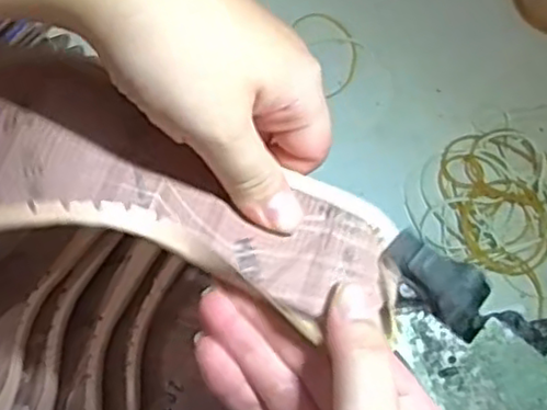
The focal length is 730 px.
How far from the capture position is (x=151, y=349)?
41.7 cm

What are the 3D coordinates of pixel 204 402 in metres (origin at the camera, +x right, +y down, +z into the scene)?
(-0.039, 0.110, 0.407)

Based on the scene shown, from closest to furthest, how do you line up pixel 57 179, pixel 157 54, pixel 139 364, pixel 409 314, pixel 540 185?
pixel 157 54 → pixel 57 179 → pixel 409 314 → pixel 139 364 → pixel 540 185

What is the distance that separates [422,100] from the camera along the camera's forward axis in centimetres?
51.5

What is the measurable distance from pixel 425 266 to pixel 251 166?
0.253ft

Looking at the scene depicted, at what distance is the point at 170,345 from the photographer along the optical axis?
16.45 inches

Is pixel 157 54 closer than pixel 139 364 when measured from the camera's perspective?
Yes

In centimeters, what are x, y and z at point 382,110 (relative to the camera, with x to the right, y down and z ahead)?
(7.4, -6.5, 51.0)

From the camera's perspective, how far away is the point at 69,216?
0.261 metres

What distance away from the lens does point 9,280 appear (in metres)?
0.435

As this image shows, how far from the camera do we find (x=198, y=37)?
0.236 metres

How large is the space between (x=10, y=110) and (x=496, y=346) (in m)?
0.208

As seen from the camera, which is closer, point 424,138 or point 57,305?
point 57,305

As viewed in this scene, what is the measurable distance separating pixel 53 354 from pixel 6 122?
0.595 feet

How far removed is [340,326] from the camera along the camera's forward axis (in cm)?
26.4

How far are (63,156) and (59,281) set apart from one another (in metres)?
0.177

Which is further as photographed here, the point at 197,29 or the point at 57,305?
the point at 57,305

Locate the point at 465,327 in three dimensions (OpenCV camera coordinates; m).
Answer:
(0.075, 0.048, 0.298)

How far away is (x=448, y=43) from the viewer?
52.7 centimetres

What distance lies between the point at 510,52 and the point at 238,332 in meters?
0.348

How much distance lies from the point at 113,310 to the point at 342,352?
0.670ft

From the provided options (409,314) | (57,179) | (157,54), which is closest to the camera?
(157,54)

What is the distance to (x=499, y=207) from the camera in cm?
49.5
